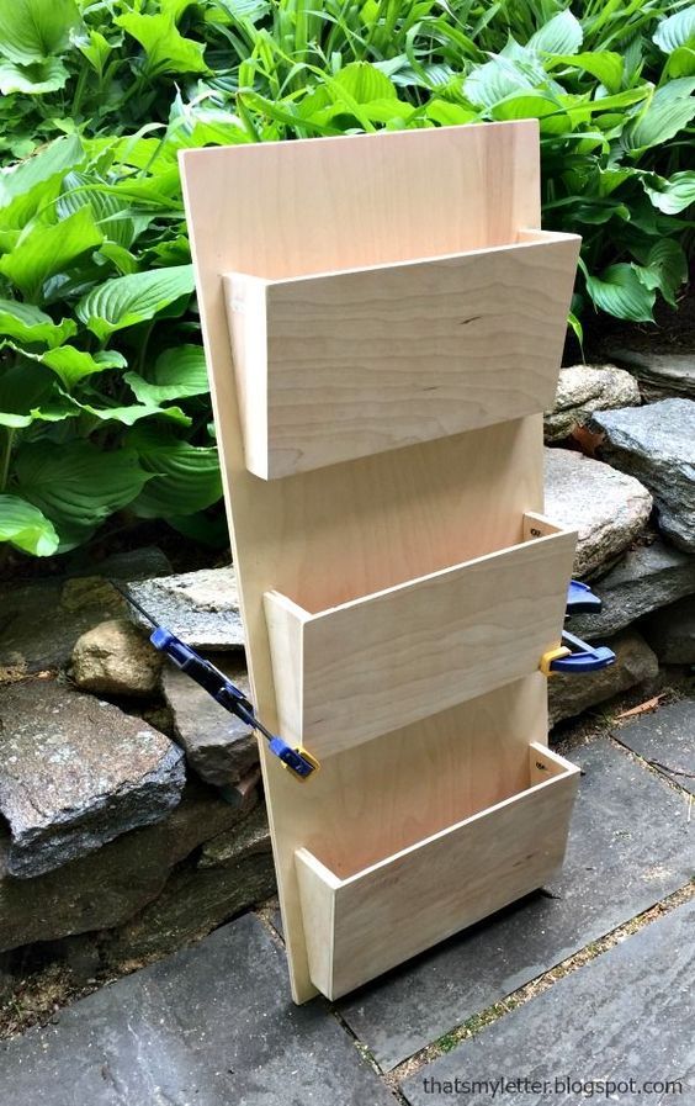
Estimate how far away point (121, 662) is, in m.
1.36
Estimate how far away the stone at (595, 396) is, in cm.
195.8
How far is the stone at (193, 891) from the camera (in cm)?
140.4
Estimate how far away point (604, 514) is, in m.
1.71
